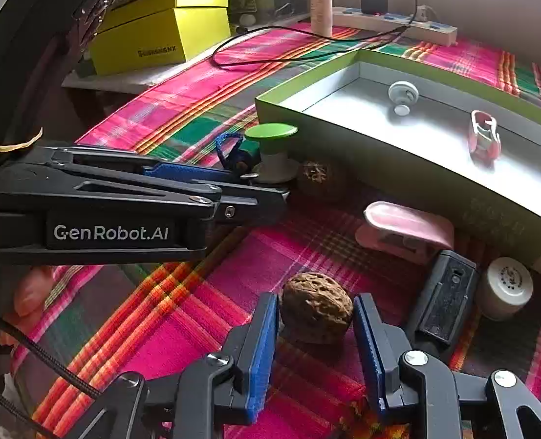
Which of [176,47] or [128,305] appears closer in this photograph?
[128,305]

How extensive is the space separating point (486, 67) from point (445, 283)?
38.7cm

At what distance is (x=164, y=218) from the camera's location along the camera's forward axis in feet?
0.260

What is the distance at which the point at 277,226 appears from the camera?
0.169 metres

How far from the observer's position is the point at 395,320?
12.1 cm

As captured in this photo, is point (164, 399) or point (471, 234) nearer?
point (164, 399)

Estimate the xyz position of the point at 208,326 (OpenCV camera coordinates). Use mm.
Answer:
(-31, 51, 136)

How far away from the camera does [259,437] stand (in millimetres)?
98

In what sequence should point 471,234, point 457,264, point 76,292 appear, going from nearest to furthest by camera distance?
1. point 457,264
2. point 471,234
3. point 76,292

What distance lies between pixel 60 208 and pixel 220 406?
0.063 m

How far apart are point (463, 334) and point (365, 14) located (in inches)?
21.18

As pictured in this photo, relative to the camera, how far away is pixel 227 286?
0.488 feet

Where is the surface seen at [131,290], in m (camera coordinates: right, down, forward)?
(-0.081, 0.040, 0.156)

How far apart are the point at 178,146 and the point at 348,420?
233mm

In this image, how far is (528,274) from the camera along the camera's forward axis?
10.0 cm

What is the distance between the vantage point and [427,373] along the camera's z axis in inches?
2.54

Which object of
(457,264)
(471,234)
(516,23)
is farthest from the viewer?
(516,23)

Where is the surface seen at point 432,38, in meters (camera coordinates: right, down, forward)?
(0.246, -0.294, 0.364)

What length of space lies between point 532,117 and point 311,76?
7.71 inches

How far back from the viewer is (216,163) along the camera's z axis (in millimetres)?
219

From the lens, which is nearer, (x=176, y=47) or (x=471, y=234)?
(x=471, y=234)

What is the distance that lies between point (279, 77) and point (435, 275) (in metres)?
0.274

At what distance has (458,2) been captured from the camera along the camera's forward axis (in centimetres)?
39.3
